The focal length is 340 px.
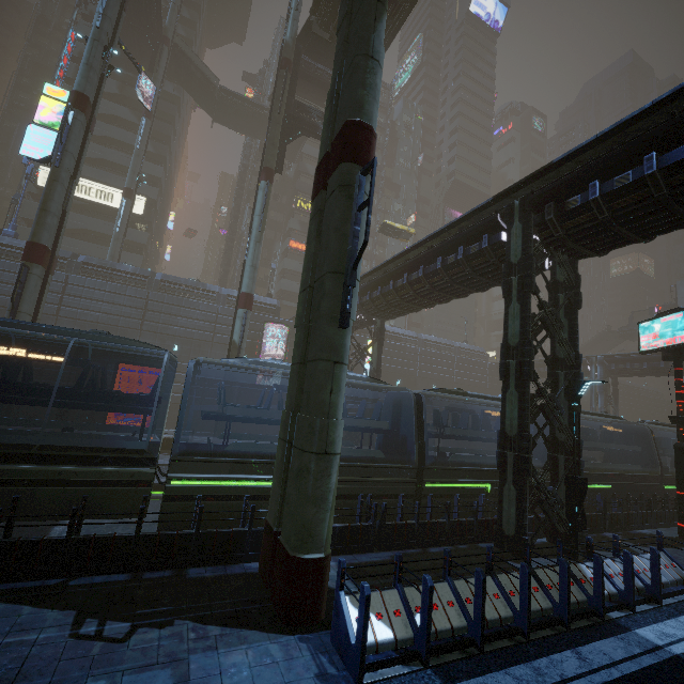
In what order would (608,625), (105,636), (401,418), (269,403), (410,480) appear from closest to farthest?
(105,636) < (608,625) < (269,403) < (410,480) < (401,418)

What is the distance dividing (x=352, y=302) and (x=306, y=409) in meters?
2.38

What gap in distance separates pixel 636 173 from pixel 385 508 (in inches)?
451

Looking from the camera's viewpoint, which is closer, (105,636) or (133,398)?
(105,636)

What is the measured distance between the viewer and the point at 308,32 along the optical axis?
83.2 feet

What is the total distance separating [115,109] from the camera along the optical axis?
137 ft

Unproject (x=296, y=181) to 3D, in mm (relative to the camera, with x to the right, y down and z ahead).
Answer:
(-6508, -23045, 49000)

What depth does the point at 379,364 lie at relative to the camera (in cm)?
2452

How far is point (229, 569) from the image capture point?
25.5 ft

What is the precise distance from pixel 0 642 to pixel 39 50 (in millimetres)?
95545

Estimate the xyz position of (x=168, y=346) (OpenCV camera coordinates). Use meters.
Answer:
(-15.77, 0.44, 31.06)

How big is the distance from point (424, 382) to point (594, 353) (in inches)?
1612

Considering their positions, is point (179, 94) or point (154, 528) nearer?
point (154, 528)

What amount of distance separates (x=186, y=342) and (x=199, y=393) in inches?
193

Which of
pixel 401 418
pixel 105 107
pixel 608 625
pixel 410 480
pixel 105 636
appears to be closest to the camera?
pixel 105 636

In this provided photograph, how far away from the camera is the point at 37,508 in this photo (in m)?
7.77

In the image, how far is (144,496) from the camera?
8.12 metres

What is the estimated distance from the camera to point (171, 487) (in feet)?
29.1

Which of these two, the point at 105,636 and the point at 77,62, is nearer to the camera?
the point at 105,636

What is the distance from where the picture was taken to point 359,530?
9.50 m

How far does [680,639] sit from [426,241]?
582 inches

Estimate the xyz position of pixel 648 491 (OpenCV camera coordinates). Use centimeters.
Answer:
(1638, 798, 1830)

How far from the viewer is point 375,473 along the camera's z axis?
1149cm
